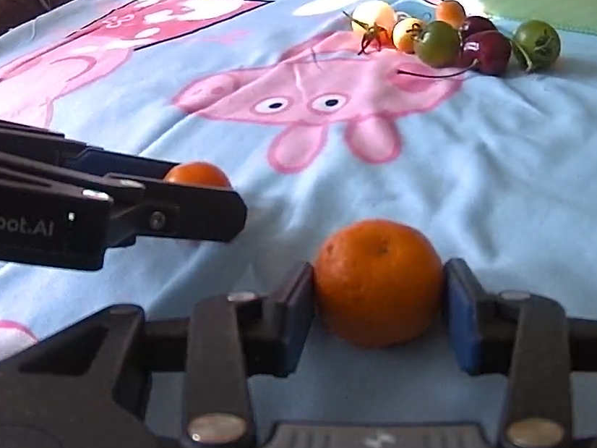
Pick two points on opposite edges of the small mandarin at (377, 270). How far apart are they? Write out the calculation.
Physical size ≈ 3.4 cm
Edges: (372, 218), (386, 346)
Size in pixels = √((386 − 372)² + (346 − 218)²) = 129 px
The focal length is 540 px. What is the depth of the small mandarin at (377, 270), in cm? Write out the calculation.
Distance from the camera = focal length × physical size / size in pixels = 540 × 3.4 / 129 = 14.2 cm
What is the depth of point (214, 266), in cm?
18.5
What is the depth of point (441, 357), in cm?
14.1
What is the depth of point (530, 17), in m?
0.38
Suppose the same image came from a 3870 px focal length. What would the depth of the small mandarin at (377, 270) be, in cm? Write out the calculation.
Distance from the camera = focal length × physical size / size in pixels = 3870 × 3.4 / 129 = 102.0 cm
